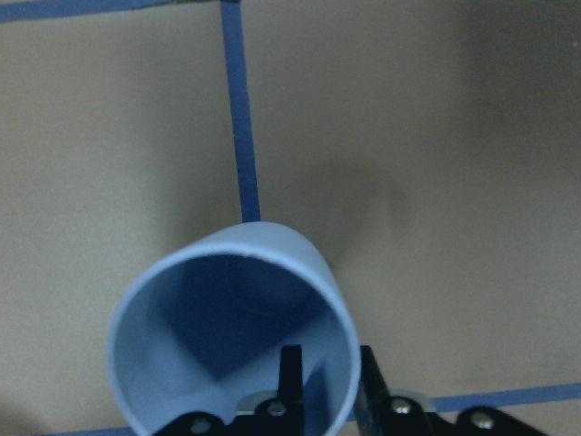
Which is farther out, pixel <366, 406> or pixel <331, 153>? Reply in plain English.
Answer: The more distant is pixel <331, 153>.
Does pixel <447, 333> sit beyond the 500 mm mark from the camera? Yes or no?
Answer: no
Estimate the distance between the camera and pixel <254, 185>. Give it in millimeters. Reply in plain English.
Answer: The depth is 229 mm.
